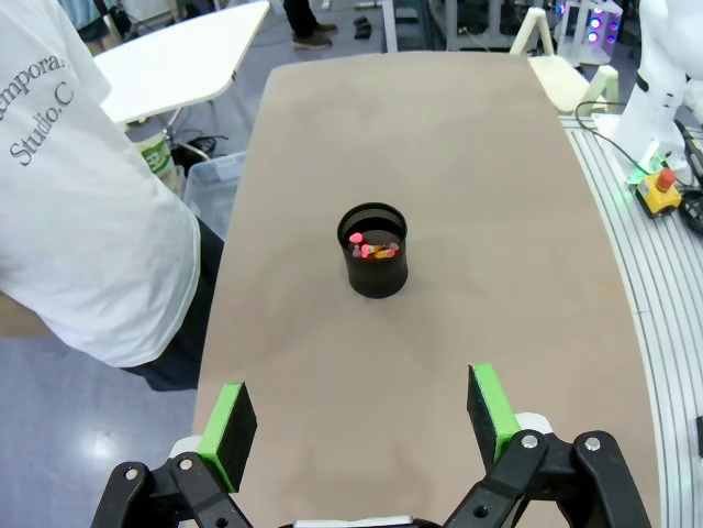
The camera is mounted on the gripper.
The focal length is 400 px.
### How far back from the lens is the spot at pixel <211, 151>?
2.2 m

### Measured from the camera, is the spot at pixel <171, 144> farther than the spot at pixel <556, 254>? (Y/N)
Y

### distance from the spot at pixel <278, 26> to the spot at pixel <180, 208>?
3.0 m

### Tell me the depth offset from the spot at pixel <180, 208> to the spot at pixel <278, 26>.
2.2 m

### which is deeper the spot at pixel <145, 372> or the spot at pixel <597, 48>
the spot at pixel <597, 48>

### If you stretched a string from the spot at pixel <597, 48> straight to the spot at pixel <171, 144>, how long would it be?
3.0 m

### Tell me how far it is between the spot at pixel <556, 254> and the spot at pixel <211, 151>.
2.1 m

